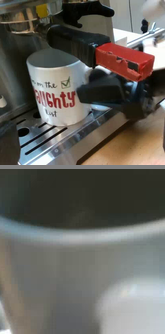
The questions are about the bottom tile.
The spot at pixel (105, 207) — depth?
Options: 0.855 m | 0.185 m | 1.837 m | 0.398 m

0.185 m

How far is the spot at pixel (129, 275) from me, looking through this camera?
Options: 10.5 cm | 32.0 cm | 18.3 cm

10.5 cm

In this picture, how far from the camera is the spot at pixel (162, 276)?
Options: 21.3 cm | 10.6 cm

10.6 cm

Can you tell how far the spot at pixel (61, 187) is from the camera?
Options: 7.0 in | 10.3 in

7.0 in

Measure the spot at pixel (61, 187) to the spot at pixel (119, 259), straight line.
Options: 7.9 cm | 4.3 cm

7.9 cm

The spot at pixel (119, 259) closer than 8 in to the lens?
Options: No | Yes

Yes

